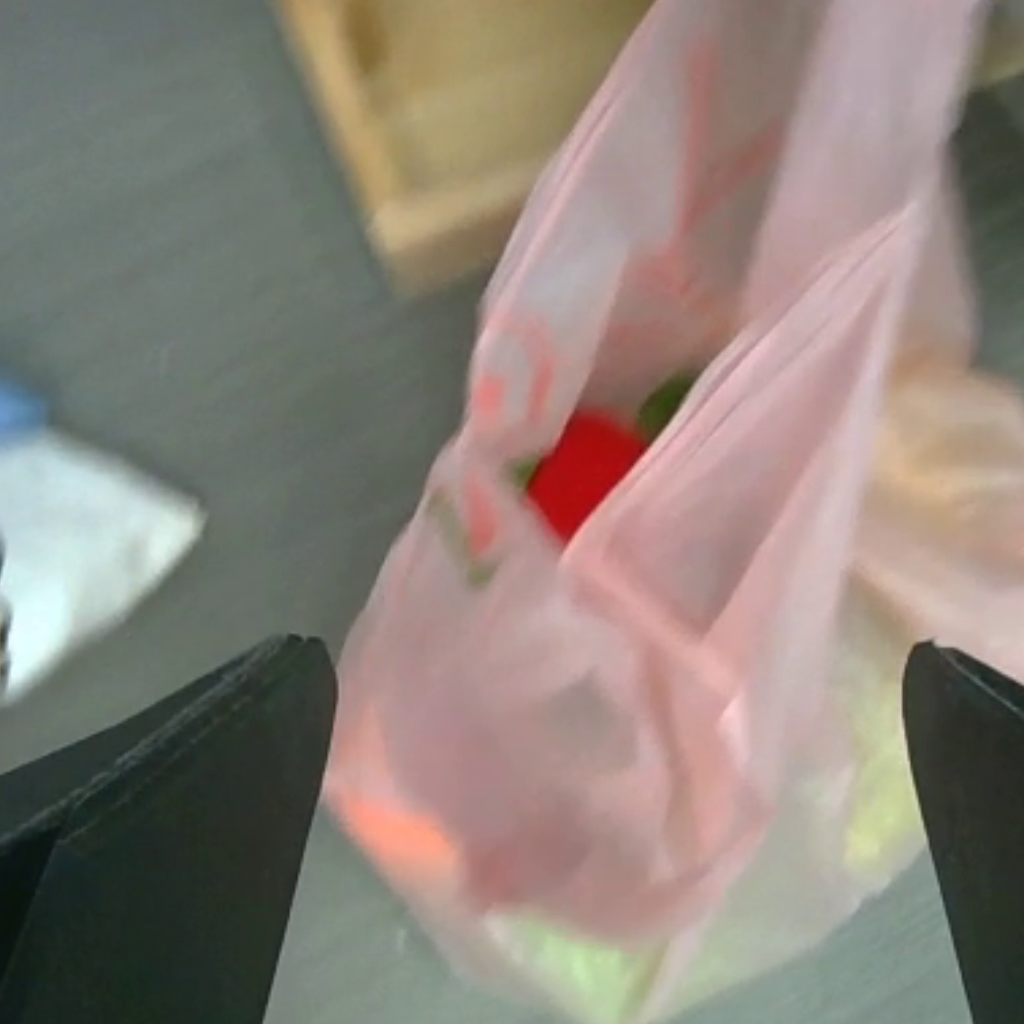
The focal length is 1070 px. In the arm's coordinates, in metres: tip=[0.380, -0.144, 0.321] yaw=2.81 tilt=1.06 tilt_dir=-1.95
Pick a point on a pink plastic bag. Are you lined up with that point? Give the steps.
Pink plastic bag: pixel (602, 768)
Going straight down, the gripper lands at: (576, 688)
Gap right in the image ≈ 0.007 m
Gap up in the image ≈ -0.021 m
Image right, in the arm's axes = (cos(yaw), sin(yaw)) = (cos(2.81), sin(2.81)) = (-0.946, 0.326)
Image up, in the arm's axes = (-sin(yaw), cos(yaw)) = (-0.326, -0.946)
Move = gap right × image right + gap up × image up = 0.007 × (-0.946, 0.326) + (-0.021) × (-0.326, -0.946) = (0.000, 0.022) m
Goal = tip + move = (0.380, -0.144) + (0.000, 0.022) = (0.380, -0.122) m
Length of the move = √(0.000² + 0.022²) = 0.022 m
Lined up (within 0.02 m)? 0.022 ≥ 0.02, so no
